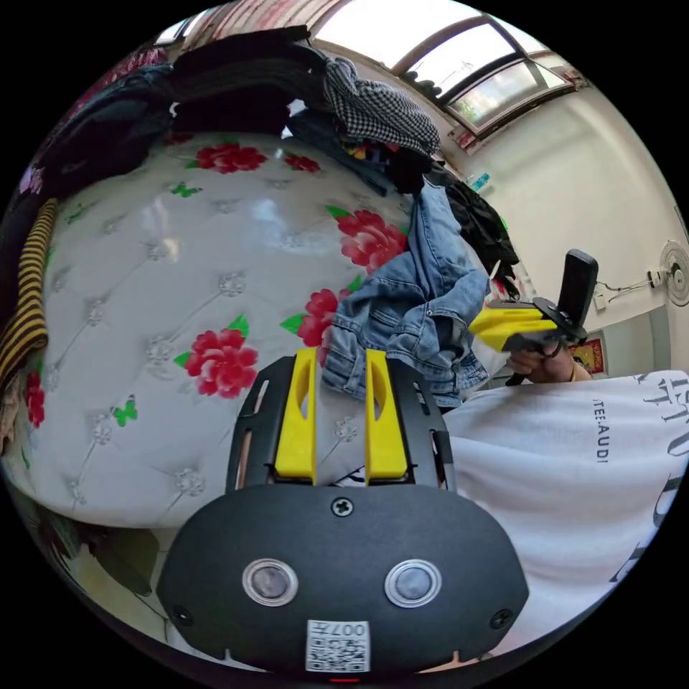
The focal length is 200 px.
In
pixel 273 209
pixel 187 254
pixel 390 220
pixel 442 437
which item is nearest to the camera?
pixel 442 437

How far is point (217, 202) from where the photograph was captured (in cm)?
23.0

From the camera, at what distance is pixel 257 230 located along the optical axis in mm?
259

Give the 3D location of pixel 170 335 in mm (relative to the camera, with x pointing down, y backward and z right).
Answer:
(-18, -185, -210)

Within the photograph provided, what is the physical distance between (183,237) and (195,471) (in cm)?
30.1

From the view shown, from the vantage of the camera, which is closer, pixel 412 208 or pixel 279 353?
pixel 279 353

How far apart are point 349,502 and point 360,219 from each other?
461mm

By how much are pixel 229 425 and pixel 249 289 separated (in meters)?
0.173

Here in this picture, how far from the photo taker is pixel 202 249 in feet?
0.699

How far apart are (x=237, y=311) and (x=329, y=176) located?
396 millimetres

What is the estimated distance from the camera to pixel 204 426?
0.186 metres

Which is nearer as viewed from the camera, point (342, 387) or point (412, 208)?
point (342, 387)

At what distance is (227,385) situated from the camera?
21.2cm

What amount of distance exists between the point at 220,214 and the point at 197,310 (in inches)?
6.24

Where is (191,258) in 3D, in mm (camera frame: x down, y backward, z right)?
(-123, -205, -206)

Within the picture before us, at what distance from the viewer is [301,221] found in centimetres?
30.3

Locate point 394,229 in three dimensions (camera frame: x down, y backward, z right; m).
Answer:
(-0.292, -0.429, 0.114)

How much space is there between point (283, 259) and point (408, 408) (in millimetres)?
279

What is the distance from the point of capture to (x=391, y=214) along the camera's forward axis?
1.451 feet

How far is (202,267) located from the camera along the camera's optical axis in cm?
21.4

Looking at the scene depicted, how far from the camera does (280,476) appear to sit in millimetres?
61

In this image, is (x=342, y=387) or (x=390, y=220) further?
(x=390, y=220)

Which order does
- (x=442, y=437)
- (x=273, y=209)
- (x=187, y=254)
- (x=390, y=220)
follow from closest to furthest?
(x=442, y=437) < (x=187, y=254) < (x=273, y=209) < (x=390, y=220)
